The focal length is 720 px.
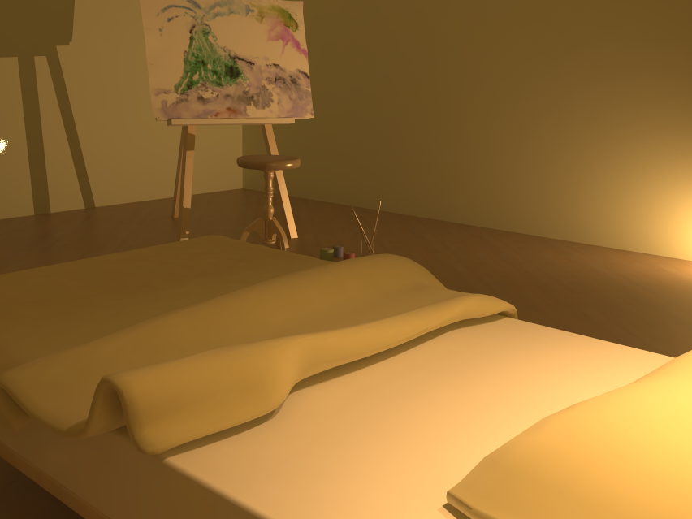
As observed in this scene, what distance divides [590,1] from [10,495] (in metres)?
4.07

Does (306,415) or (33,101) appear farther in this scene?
(33,101)

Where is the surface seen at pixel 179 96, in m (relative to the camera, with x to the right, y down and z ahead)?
(-0.93, -0.91, 4.00)

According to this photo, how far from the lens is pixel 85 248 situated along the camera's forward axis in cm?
411

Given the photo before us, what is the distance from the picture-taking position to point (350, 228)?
487cm

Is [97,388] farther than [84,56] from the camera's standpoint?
No

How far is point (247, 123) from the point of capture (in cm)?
426

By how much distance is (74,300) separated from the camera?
5.74 feet

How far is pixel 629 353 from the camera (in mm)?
1628

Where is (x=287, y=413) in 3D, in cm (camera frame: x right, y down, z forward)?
(-11, 27, 128)

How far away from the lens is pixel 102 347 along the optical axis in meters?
1.32

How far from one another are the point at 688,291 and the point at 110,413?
10.5 ft

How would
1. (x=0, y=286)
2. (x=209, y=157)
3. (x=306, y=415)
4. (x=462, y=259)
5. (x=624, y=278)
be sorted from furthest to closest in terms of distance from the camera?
(x=209, y=157)
(x=462, y=259)
(x=624, y=278)
(x=0, y=286)
(x=306, y=415)

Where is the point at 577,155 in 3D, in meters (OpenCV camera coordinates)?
(1.44, -0.65, 4.55)

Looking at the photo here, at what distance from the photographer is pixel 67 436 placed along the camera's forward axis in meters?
1.13

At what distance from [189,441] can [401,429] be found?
14.0 inches

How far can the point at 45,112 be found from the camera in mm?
4969

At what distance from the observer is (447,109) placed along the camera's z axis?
507cm

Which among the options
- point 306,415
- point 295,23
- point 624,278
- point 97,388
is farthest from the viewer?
point 295,23

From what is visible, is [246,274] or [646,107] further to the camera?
[646,107]

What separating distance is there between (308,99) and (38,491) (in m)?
3.24

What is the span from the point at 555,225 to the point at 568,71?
0.96m

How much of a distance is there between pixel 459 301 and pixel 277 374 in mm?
629
